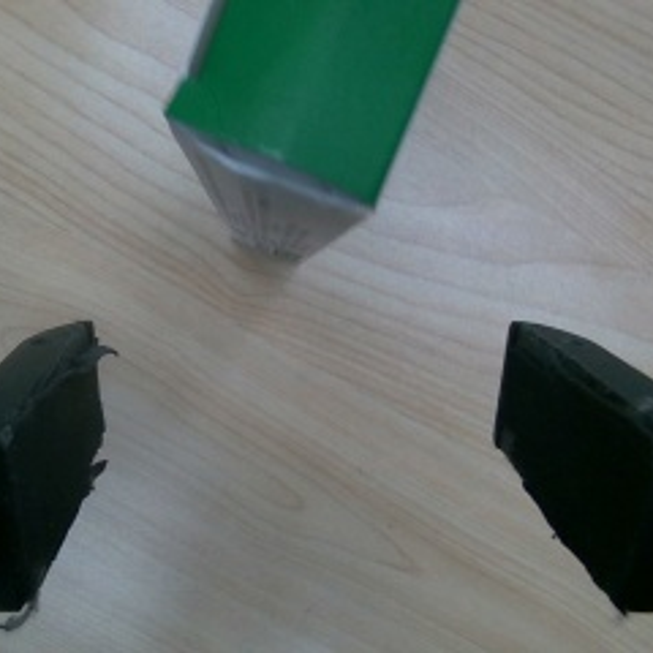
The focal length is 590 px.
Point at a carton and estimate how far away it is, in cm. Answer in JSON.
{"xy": [316, 93], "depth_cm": 6.6}
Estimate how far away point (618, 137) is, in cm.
20.6
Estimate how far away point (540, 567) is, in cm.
21.7
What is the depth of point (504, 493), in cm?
21.5
